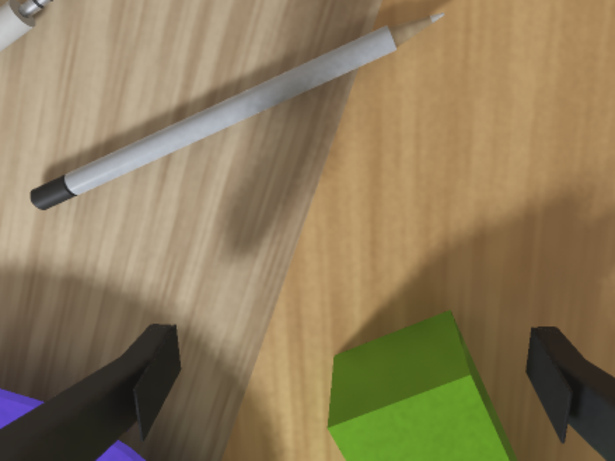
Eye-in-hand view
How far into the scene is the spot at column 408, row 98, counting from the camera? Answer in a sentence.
It's 16.2 centimeters away.
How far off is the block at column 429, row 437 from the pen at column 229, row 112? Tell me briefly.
About 10.7 centimeters apart.
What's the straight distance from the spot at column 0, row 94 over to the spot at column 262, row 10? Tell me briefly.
Somewhere around 8.1 centimeters.
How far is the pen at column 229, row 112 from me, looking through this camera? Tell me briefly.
Depth: 16.1 centimeters.
